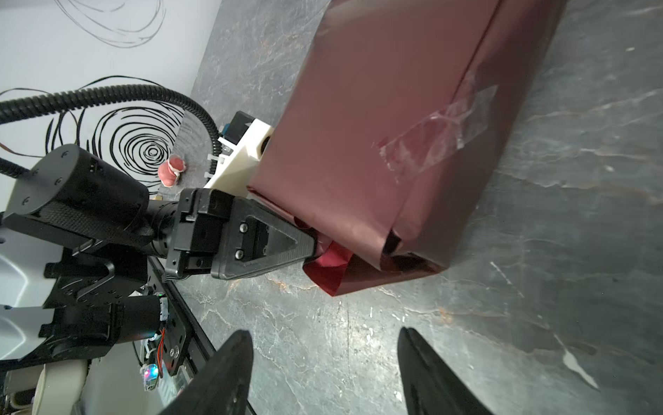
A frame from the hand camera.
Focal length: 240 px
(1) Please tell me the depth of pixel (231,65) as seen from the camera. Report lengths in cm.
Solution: 45.0 cm
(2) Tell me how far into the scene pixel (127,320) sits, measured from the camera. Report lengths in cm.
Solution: 33.7 cm
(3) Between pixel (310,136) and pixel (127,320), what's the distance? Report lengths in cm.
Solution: 39.2 cm
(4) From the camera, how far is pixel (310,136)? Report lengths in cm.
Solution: 15.7 cm
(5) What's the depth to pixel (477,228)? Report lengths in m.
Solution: 0.165 m
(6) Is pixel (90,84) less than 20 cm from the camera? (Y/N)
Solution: N
